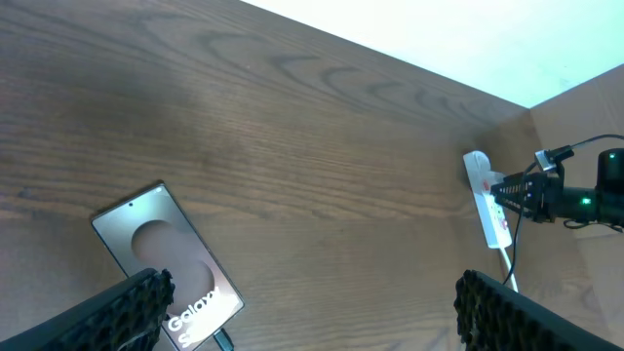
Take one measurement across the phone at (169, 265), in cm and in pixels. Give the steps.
Real size: about 16.3 cm
Endpoints: (125, 200), (215, 332)
Size in pixels = sqrt((215 - 125)^2 + (332 - 200)^2) = 160 px
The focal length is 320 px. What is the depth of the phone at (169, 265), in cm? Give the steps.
Distance = focal length * real size / size in pixels = 320 * 16.3 / 160 = 32.6 cm
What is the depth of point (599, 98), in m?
0.851
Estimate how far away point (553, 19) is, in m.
0.633
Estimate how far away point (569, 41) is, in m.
0.708
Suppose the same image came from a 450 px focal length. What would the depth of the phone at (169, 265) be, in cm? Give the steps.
Distance = focal length * real size / size in pixels = 450 * 16.3 / 160 = 45.8 cm
